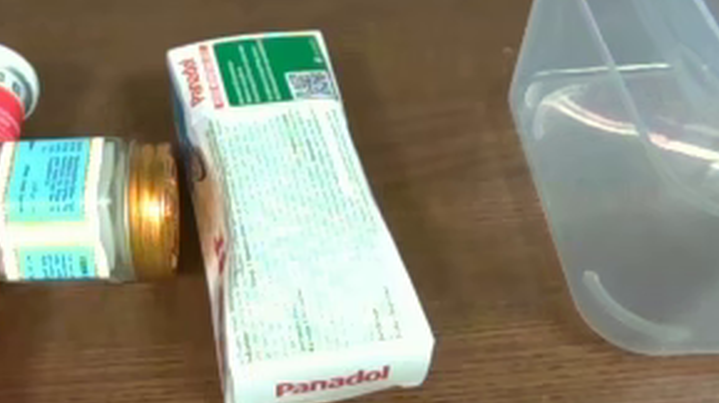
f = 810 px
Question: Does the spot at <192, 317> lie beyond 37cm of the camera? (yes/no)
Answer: No

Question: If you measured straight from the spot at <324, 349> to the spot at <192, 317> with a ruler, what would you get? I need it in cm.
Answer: 5cm

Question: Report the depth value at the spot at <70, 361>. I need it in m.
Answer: 0.22m

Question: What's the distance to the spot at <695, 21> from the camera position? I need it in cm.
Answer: 17cm

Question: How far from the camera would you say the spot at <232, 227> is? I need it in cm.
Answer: 21cm

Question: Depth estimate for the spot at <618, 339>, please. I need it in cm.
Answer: 24cm

